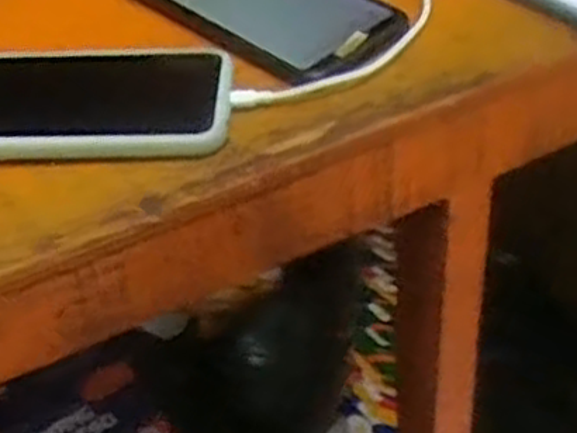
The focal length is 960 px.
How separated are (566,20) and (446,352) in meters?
0.231

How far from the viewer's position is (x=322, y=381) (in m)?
1.209

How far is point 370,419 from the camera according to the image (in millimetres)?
1002

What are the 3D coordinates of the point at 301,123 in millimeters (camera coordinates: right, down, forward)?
(7, -47, 494)

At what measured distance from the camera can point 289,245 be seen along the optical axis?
49.9 centimetres

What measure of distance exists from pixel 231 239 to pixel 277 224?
2.7 centimetres

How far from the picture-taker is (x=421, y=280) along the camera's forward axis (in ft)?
2.190

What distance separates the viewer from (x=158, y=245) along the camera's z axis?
456 mm

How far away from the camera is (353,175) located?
1.628 ft

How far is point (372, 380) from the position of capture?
1.035 m

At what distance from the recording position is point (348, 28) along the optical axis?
54.1cm

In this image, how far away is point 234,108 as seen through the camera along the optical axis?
0.501m

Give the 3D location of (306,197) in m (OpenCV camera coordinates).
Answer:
(0.009, -0.009, 0.486)

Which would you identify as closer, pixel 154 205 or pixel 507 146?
pixel 154 205

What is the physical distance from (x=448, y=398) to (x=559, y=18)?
279 mm

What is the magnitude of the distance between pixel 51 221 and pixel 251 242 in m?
0.099

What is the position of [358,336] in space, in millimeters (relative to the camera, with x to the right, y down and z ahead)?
(78, 136, 1085)

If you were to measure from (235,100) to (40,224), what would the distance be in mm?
122

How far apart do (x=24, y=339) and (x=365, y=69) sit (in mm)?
221
